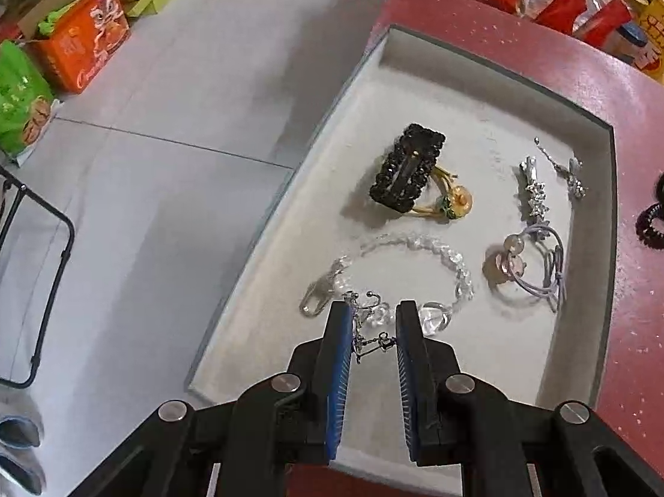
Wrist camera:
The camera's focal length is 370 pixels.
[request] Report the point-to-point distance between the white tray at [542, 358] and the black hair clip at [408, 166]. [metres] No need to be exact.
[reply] 0.15
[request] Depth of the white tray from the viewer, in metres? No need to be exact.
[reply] 0.20
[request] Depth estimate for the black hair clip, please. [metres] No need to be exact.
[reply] 0.23
